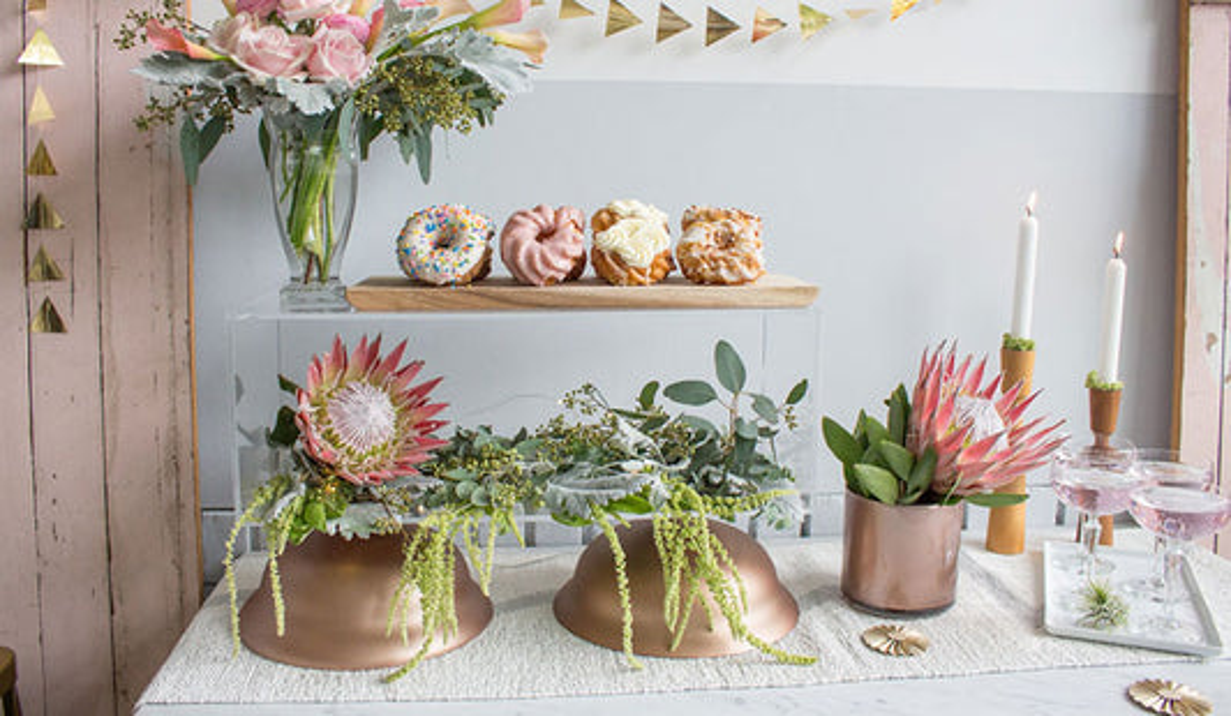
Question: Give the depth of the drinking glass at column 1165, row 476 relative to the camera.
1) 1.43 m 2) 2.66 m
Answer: 1) 1.43 m

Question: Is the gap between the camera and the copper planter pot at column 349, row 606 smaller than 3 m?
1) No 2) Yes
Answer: 2) Yes

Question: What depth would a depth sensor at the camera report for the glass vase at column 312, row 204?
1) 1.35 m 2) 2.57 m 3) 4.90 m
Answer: 1) 1.35 m

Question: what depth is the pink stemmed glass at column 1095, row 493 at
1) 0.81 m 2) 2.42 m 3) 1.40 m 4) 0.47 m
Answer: 3) 1.40 m

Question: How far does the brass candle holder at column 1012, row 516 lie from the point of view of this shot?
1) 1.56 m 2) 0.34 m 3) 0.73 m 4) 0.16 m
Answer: 1) 1.56 m

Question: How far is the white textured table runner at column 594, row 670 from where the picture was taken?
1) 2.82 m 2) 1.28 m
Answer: 2) 1.28 m

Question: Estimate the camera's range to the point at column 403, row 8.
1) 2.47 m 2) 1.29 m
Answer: 2) 1.29 m

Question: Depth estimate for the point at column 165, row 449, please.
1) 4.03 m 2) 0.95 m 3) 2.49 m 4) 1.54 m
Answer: 4) 1.54 m

